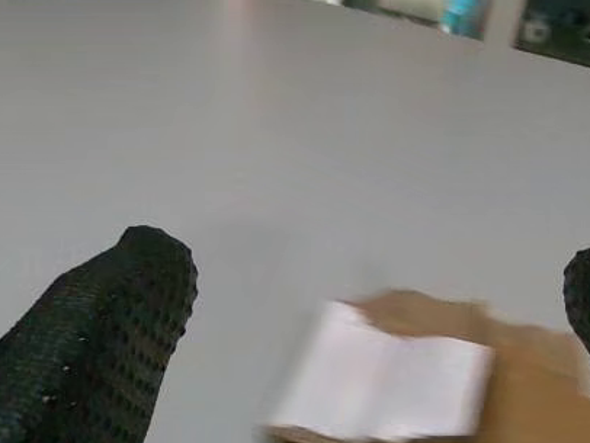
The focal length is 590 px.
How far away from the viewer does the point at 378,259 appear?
26.4 centimetres

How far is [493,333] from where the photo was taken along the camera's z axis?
0.728ft

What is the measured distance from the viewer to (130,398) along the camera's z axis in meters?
0.08

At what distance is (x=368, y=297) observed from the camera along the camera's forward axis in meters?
0.24

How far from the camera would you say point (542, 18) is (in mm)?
1027

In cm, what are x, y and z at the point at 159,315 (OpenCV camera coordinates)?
(-1.9, 1.4, 8.7)

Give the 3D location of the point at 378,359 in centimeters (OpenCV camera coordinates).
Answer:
(3.0, 5.0, 21.3)

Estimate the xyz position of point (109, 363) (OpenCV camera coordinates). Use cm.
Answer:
(-2.2, 1.7, 7.2)

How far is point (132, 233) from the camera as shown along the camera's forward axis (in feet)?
0.31

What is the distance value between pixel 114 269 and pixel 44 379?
0.02 m

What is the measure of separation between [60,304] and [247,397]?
13.2cm

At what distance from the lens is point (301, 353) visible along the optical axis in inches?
8.36

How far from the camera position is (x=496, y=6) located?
3.418 ft

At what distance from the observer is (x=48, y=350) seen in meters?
0.07

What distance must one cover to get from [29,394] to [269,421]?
0.14 metres
